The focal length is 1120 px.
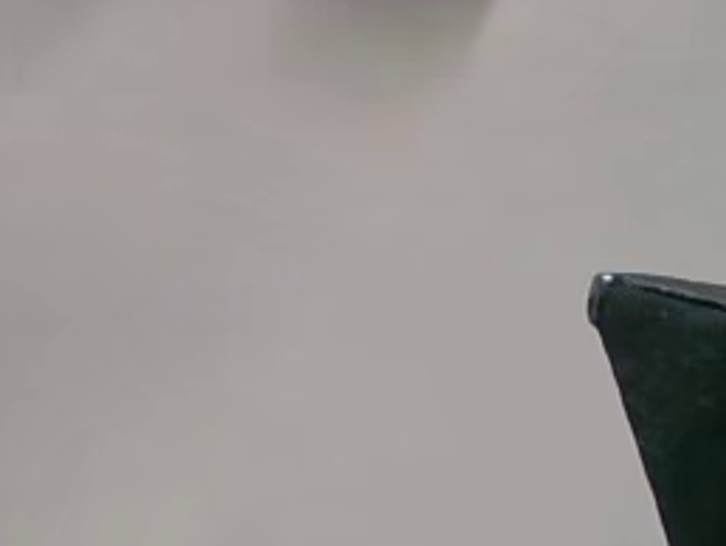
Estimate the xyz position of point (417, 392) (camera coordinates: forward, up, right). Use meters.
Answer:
(0.242, -0.025, 0.011)

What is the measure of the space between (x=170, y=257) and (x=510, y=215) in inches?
3.22

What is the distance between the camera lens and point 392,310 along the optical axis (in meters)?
0.253

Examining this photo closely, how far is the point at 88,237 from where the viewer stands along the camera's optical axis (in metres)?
0.254

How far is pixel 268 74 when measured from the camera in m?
0.290

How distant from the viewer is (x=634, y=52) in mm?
311

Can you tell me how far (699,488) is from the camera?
0.296 ft

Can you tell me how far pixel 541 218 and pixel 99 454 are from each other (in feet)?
0.389

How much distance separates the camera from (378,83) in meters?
0.293

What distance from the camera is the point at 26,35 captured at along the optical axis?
28.7 centimetres

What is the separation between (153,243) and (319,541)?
7.9cm

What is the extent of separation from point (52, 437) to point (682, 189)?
0.162m

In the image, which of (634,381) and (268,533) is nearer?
(634,381)

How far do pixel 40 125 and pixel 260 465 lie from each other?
0.347ft

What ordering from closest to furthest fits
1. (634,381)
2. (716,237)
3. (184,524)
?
(634,381) → (184,524) → (716,237)

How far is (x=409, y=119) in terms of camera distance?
0.287 meters

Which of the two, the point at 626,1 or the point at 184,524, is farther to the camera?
the point at 626,1

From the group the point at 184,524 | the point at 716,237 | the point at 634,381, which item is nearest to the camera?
the point at 634,381

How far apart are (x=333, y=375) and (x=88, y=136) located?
0.289 ft

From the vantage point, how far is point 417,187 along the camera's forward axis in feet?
0.899

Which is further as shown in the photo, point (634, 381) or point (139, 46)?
point (139, 46)

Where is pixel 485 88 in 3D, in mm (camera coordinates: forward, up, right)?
(296, 48, 31)

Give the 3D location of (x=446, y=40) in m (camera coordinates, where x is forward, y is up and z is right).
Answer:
(0.306, 0.063, 0.022)
